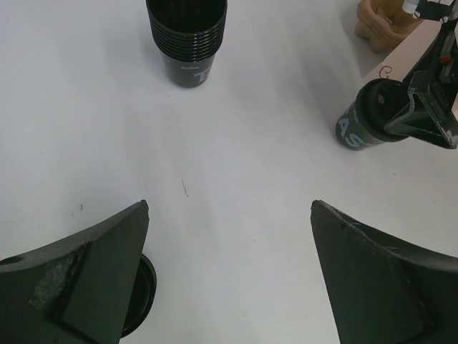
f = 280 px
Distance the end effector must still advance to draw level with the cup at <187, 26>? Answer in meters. The cup at <187, 26>: 0.297m.
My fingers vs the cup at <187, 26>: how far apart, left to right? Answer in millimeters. 55mm left, more or less.
